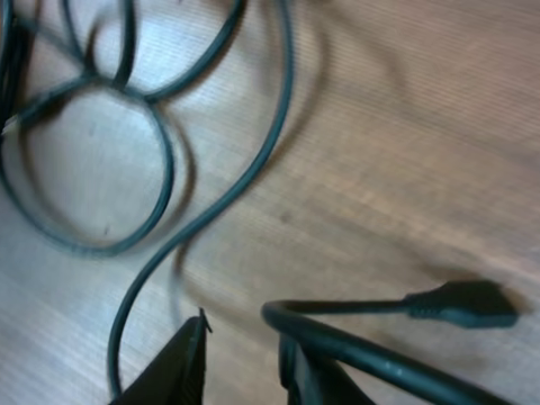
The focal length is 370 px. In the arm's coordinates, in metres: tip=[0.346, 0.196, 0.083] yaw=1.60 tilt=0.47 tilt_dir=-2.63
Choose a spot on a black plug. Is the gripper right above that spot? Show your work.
Black plug: at (469, 304)
Going straight down, the gripper lands at: (290, 267)
Error right in the picture ≈ 0.082 m
Error up in the picture ≈ -0.011 m
Picture right, in the arm's axes = (cos(yaw), sin(yaw)) = (cos(1.60), sin(1.60)) = (-0.029, 1.000)
Picture up, in the arm's axes = (-sin(yaw), cos(yaw)) = (-1.000, -0.029)
Move = error right * picture right + error up * picture up = 0.082 * (-0.029, 1.000) + (-0.011) * (-1.000, -0.029) = (0.009, 0.082) m
Goal = tip + move = (0.346, 0.196) + (0.009, 0.082) = (0.355, 0.278) m
Distance to move = sqrt(0.009^2 + 0.082^2) = 0.082 m
Lined up (within 0.02 m)? 0.082 >= 0.02, so no
